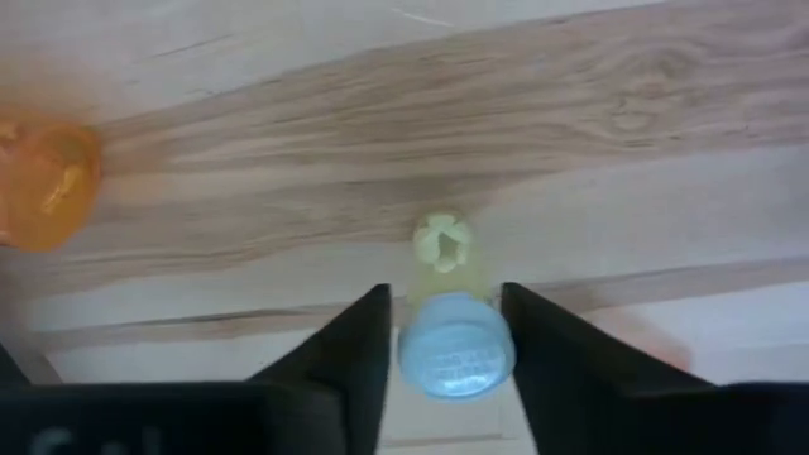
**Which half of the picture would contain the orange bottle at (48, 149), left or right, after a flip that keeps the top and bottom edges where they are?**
right

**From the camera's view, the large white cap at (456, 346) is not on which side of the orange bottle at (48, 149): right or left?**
left

